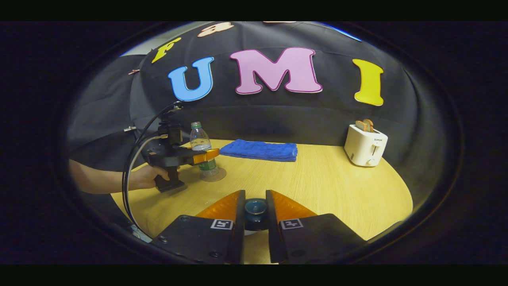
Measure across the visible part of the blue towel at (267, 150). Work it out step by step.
Real span ≈ 34.4 cm
Opposite edges: (222, 147), (297, 153)
Apparent span = √((297 − 222)² + (153 − 147)²) = 75 px
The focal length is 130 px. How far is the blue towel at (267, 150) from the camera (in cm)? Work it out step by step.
Distance from the camera = focal length × real span ÷ apparent span = 130 × 34.4 ÷ 75 = 59.6 cm
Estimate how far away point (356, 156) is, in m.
0.368
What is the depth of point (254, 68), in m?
0.461
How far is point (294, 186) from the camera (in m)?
0.333
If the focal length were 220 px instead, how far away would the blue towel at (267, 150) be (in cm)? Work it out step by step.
Distance from the camera = focal length × real span ÷ apparent span = 220 × 34.4 ÷ 75 = 100.9 cm
